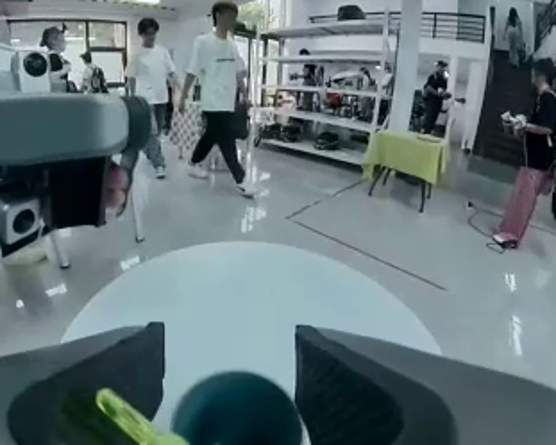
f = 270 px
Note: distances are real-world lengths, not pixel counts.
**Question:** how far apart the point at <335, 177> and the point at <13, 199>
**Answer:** About 11.1 feet, straight-line.

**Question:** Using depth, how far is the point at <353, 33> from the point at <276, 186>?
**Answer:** Roughly 8.6 feet in a straight line.

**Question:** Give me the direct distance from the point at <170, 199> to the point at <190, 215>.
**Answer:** Best guess: 1.3 feet.

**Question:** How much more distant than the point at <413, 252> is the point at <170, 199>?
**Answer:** The point at <170, 199> is farther by 1.0 feet.

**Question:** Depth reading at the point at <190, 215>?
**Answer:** It's 7.1 feet away.

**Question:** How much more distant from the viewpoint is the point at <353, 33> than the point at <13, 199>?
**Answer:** It's 10.7 feet deeper.

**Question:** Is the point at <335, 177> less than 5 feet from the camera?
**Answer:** Nope

